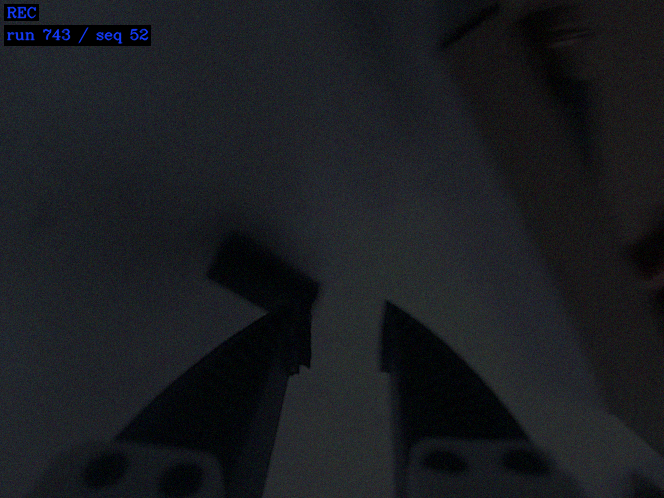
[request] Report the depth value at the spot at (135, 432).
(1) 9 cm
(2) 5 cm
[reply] (1)
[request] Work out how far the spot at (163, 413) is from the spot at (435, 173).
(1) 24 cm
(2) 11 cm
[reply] (2)
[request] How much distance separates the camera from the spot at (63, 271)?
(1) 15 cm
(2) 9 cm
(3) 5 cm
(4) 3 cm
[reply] (1)
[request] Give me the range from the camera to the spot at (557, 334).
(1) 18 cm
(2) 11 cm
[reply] (1)
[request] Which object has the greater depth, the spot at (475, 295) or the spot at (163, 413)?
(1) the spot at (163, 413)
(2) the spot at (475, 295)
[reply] (2)
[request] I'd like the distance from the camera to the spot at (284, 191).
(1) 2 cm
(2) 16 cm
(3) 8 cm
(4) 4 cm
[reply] (2)
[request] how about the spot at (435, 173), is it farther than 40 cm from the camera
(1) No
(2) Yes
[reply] (1)
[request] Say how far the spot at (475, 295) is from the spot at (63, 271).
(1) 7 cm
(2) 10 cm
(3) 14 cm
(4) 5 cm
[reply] (3)
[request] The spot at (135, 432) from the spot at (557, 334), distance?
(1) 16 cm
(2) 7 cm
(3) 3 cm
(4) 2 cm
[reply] (1)
